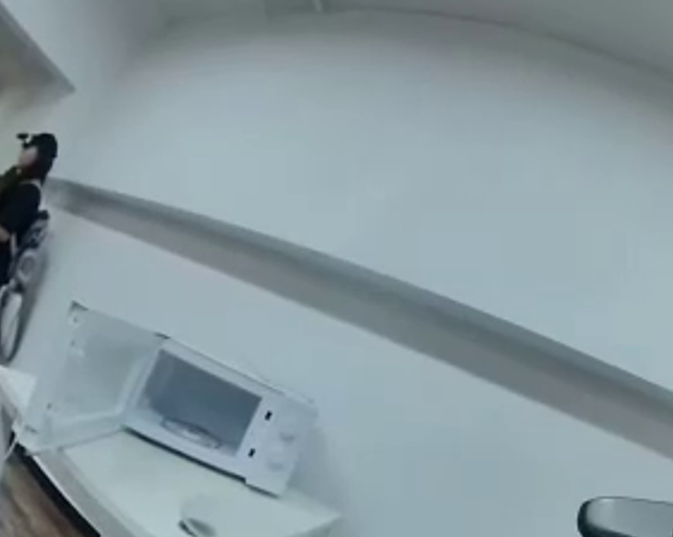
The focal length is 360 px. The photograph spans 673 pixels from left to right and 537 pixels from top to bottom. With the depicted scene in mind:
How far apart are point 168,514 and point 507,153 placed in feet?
4.746

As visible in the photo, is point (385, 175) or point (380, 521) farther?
point (385, 175)

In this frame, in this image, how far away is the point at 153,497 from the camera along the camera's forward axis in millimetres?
571

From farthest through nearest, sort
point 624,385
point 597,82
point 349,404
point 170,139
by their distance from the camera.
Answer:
point 170,139
point 597,82
point 349,404
point 624,385

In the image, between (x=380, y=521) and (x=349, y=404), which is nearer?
(x=380, y=521)

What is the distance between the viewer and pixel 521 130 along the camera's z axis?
132.1 centimetres

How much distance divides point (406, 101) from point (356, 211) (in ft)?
2.048

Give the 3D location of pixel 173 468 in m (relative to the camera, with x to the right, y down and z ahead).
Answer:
(-0.395, 0.414, 0.746)

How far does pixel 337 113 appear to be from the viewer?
168.7cm

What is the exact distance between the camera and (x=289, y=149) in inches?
65.08

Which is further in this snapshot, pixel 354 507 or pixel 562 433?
pixel 354 507

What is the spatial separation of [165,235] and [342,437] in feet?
4.639

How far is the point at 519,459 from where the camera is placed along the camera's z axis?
86.9 centimetres

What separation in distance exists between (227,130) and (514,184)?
1399 mm

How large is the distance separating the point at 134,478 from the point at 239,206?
1136 millimetres

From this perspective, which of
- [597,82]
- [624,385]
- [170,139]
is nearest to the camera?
[624,385]

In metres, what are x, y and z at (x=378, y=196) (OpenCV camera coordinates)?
(0.142, -0.259, 1.346)

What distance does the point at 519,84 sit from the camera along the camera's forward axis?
1.476m

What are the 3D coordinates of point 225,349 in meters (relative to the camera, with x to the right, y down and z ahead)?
(-0.444, 0.299, 1.453)

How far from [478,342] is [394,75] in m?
1.339

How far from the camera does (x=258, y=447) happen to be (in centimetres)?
85.4

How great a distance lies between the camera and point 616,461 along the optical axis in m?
0.746

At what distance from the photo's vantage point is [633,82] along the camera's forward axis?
4.394 feet
